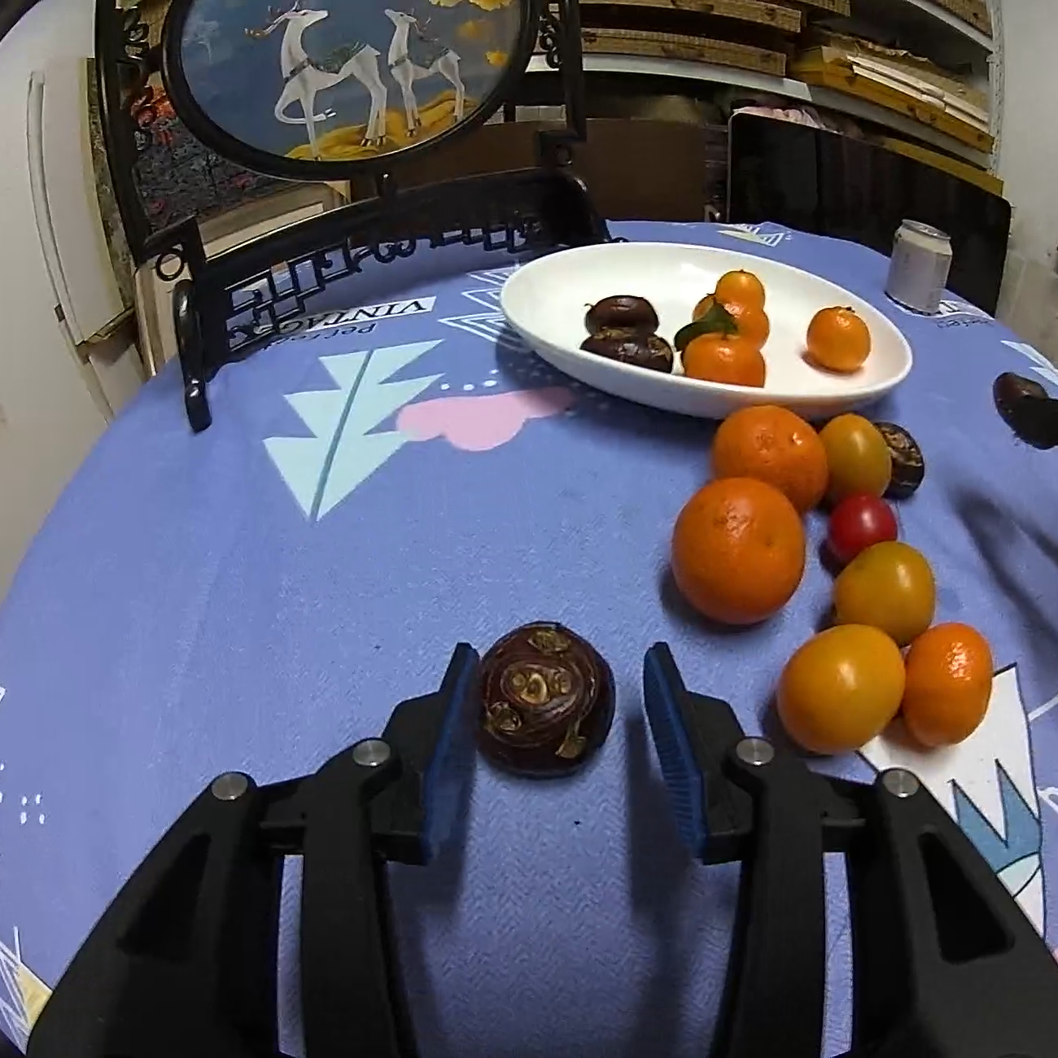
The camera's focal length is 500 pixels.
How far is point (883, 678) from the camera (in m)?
0.109
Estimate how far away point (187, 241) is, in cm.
23.3
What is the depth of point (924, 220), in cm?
108.1
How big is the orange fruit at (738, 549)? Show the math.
Actual size ≈ 4.4 cm
Opposite edges: (738, 478), (738, 624)
Size in pixels = 624 - 478 = 146 px
